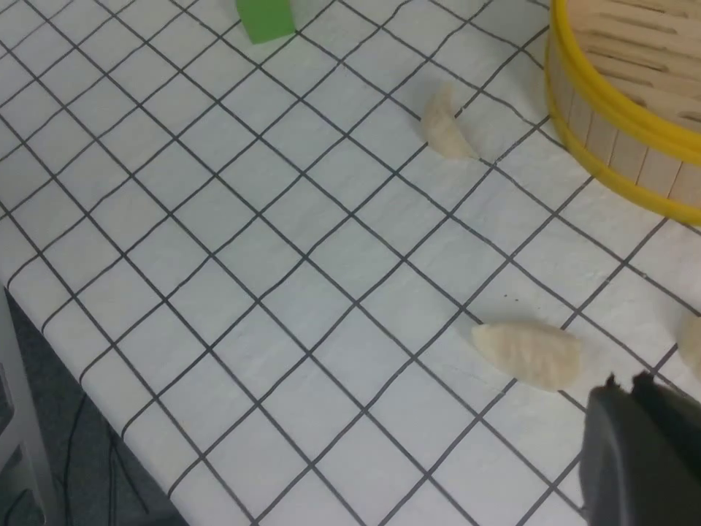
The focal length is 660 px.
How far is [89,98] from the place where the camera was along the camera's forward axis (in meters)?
0.509

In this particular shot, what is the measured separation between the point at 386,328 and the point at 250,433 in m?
0.094

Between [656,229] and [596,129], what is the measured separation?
0.218 feet

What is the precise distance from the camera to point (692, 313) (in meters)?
0.344

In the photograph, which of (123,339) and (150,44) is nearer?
(123,339)

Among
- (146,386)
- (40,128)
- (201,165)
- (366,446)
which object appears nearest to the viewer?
(366,446)

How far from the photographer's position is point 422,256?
15.33 inches

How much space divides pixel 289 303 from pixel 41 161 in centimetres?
23.1

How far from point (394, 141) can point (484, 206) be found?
7.7 centimetres

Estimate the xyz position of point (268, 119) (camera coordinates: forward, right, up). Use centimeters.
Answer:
(46.3, -5.7, 9.9)

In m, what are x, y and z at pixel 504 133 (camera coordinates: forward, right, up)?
(0.417, 0.097, 0.082)

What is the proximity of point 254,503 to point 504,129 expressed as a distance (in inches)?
10.49

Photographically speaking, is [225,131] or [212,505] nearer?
[212,505]

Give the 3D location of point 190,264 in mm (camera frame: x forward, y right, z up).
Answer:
(421, -101, -1)

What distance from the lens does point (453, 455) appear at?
1.099ft

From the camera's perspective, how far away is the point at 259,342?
0.386m

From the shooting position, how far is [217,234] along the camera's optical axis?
0.427 metres

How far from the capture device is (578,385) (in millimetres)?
339

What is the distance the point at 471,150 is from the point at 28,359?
14.63 inches

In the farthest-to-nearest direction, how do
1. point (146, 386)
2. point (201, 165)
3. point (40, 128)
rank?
point (40, 128) → point (201, 165) → point (146, 386)

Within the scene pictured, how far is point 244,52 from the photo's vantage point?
1.632 feet

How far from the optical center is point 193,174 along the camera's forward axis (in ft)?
1.489

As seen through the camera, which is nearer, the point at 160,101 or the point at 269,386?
the point at 269,386
